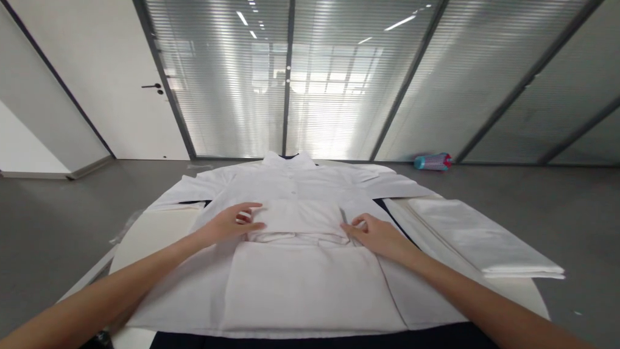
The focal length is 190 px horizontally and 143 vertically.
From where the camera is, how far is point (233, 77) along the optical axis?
3.473 meters

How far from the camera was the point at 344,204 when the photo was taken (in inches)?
20.50

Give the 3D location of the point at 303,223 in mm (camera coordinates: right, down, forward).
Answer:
(-13, 134, 390)

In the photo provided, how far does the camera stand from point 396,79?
3620 mm

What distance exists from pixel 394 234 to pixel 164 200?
1.752ft

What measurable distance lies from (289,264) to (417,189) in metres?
0.503

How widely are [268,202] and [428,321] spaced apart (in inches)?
14.07

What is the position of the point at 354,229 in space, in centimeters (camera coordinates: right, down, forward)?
(8.4, 14.0, 37.6)

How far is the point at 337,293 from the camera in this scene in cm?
26.8

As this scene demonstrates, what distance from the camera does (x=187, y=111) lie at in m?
2.802

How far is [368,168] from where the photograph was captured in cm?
69.6

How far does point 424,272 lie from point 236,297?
0.271 metres

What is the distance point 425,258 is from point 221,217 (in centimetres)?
32.7

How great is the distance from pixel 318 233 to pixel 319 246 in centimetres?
3.2

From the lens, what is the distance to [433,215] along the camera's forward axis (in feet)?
1.560

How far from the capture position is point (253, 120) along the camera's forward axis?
187.81 inches

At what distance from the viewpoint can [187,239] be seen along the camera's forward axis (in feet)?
0.872

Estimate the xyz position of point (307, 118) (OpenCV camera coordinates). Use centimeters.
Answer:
(-8.5, -165.0, 450.4)
